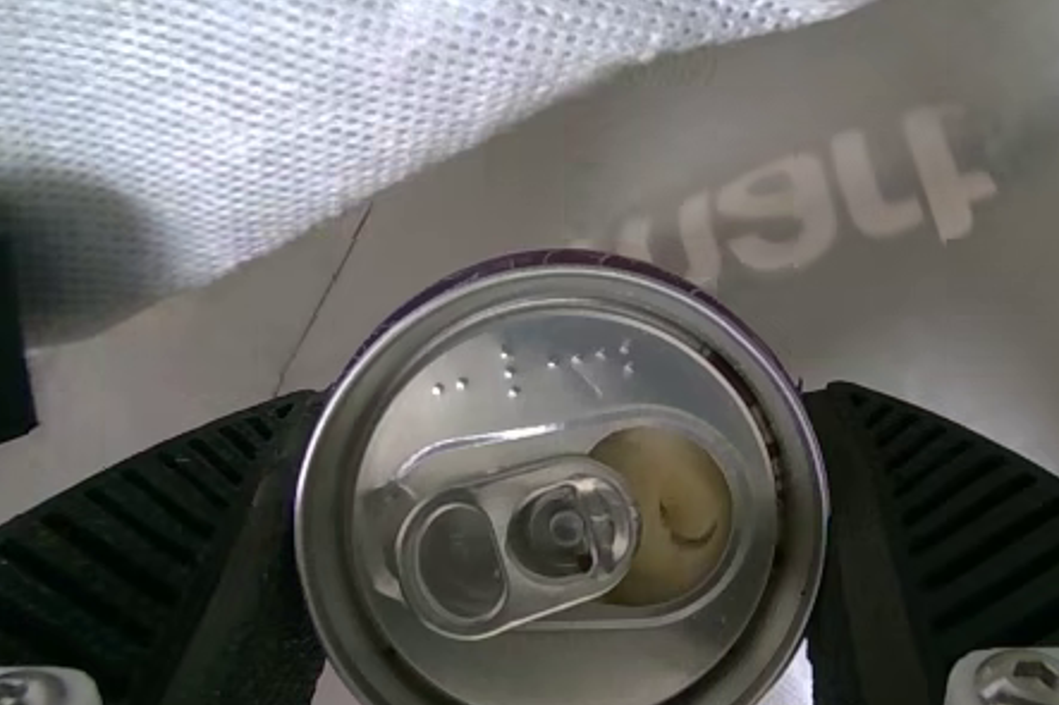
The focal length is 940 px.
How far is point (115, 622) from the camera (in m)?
0.078
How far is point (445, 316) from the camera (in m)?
0.098
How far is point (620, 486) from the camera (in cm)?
9.3
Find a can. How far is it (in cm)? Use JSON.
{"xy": [531, 670], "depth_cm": 9.7}
